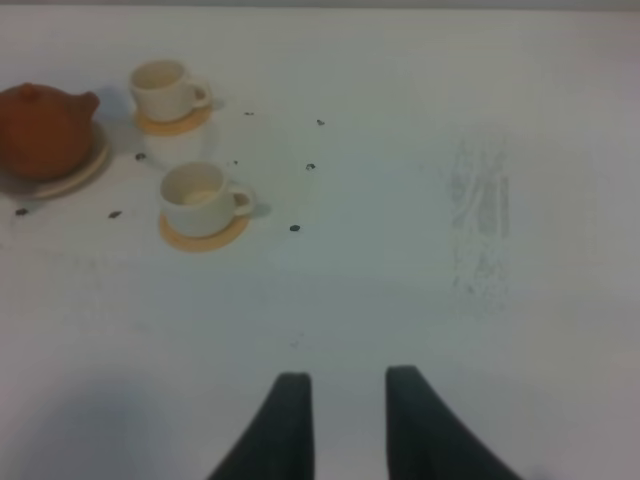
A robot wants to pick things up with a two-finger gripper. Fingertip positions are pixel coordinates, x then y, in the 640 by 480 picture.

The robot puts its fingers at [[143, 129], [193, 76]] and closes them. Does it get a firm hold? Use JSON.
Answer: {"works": true}

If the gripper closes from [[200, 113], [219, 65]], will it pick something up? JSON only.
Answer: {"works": false, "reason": "slips"}

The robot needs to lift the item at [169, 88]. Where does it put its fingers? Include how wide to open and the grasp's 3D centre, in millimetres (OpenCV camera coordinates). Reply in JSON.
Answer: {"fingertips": [[127, 109], [215, 83]], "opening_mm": 86, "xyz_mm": [-144, -139, 586]}

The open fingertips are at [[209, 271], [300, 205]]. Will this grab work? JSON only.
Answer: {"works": false, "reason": "misses"}

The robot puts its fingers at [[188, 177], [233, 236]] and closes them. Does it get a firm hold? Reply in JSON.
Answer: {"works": true}

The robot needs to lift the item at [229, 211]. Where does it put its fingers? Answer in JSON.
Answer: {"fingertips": [[172, 249], [238, 176]]}

